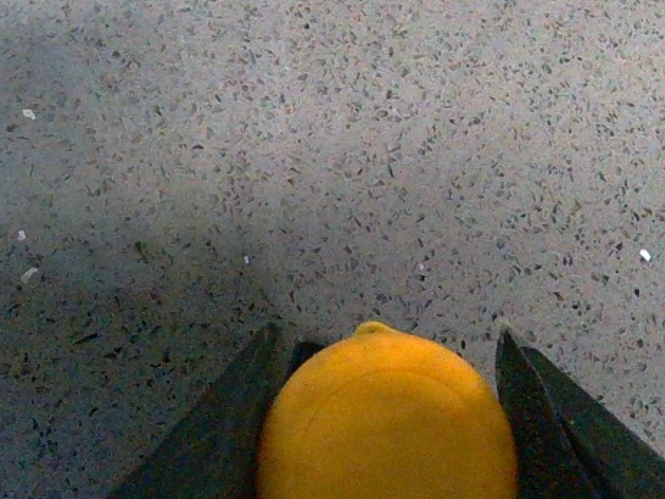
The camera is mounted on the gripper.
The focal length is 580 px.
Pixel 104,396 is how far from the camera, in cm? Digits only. 14.8
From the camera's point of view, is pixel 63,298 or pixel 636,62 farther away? pixel 636,62
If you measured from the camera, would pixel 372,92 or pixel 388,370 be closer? pixel 388,370
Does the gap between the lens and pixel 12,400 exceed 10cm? yes
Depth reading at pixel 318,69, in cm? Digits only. 18.6
